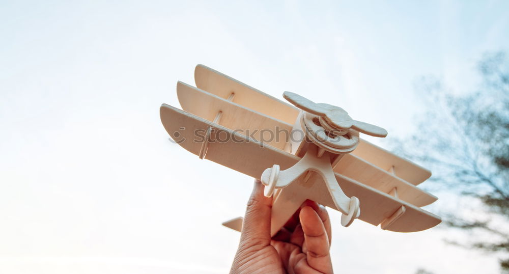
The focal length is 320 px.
> Distance of the wooden toy airplane from the lens?
(A) 23.4 centimetres (B) 51.8 centimetres (C) 77.0 centimetres (D) 34.8 centimetres
(A)
> Tell me how far into the scene the biplane wing at x=270, y=155 sits, measured from the camera.
(A) 23.3 centimetres (B) 10.8 centimetres
(A)
> Need the bigger of the biplane wing at x=270, y=155 and the propeller.
(A) the propeller (B) the biplane wing
(B)
> So how far away from us is the propeller in this picture?
(A) 42.3 centimetres (B) 11.7 centimetres (C) 22.3 centimetres (D) 6.2 centimetres
(C)
